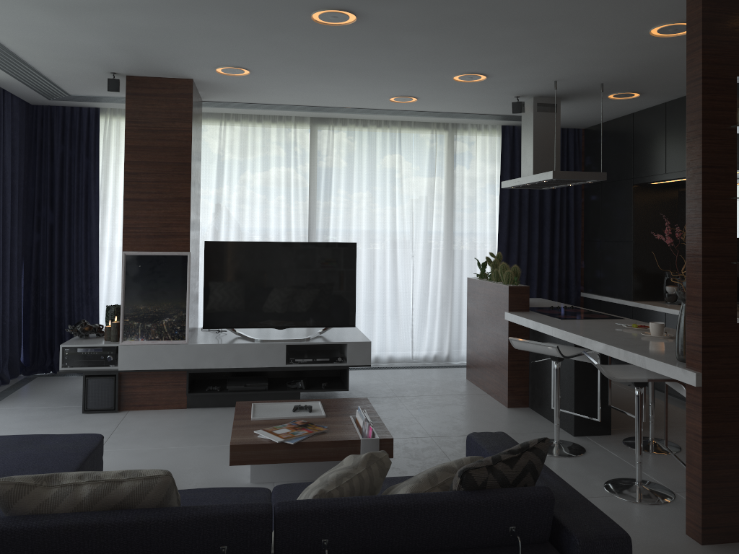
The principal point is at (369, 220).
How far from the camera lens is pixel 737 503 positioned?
2853 millimetres

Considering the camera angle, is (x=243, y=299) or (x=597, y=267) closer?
(x=243, y=299)

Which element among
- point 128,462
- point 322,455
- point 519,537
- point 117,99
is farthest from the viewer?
point 117,99

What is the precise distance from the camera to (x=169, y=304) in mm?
4870

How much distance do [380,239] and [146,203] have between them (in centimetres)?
261

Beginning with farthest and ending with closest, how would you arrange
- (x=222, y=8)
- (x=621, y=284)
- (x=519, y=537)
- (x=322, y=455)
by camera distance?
(x=621, y=284), (x=222, y=8), (x=322, y=455), (x=519, y=537)

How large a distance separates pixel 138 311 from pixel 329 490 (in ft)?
11.2

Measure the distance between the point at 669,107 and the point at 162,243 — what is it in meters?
4.38

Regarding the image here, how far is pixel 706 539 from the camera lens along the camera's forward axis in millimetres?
2823

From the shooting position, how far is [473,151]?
6836mm

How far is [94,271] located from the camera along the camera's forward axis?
6.14m

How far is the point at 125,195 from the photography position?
15.9ft

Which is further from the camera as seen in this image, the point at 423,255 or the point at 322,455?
the point at 423,255

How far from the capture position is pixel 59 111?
6.10m

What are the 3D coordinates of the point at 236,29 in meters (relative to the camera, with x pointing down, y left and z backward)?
(-1.12, 0.78, -3.75)

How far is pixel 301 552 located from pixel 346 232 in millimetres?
4894

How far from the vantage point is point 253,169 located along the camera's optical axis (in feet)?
21.3

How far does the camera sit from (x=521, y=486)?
6.59ft

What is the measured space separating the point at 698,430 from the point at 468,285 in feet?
10.7

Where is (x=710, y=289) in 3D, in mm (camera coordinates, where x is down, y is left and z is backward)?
(311, -1526, -2853)

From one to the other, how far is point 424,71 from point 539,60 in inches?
32.1

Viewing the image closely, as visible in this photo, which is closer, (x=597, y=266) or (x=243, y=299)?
(x=243, y=299)

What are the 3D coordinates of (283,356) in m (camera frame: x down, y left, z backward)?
(1.07, 0.67, -4.98)
